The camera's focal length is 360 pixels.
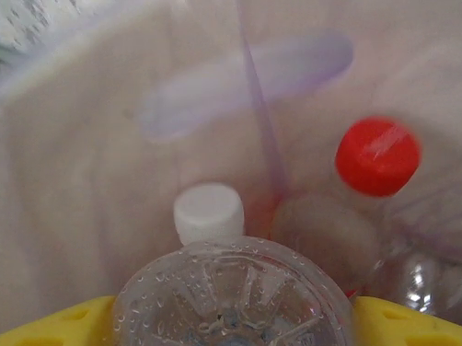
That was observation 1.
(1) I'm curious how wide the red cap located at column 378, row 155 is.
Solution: 0.029 metres
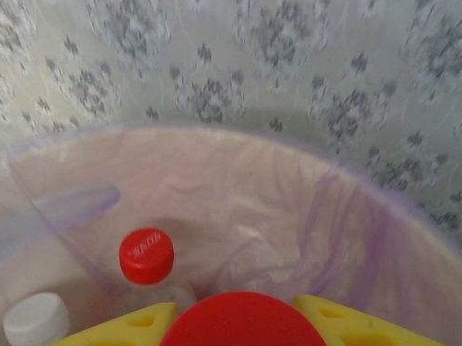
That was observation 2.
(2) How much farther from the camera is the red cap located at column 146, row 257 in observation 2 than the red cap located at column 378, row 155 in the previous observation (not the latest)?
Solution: 0.062 metres
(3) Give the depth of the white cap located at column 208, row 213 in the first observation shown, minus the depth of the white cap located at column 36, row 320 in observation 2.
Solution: -0.044 metres
